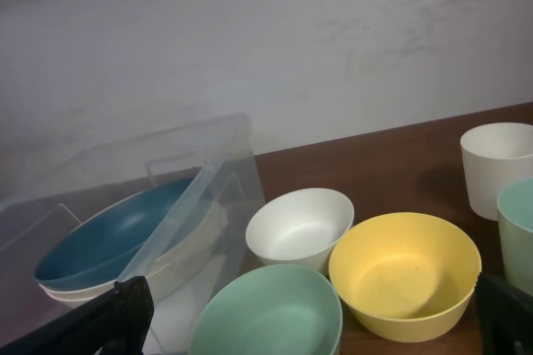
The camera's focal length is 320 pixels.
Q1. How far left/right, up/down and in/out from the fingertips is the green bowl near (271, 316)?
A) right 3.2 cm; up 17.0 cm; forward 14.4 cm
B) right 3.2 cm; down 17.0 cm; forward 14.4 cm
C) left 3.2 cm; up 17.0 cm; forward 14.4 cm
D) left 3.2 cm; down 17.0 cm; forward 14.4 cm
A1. D

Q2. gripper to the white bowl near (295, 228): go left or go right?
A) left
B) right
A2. A

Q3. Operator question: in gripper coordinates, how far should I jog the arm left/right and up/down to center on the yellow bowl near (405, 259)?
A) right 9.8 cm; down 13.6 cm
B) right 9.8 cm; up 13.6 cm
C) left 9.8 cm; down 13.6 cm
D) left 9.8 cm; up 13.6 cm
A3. A

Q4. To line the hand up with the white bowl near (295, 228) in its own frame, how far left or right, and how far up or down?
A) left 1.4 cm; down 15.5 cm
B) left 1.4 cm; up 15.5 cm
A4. A

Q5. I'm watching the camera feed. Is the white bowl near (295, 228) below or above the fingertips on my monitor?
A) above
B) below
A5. A

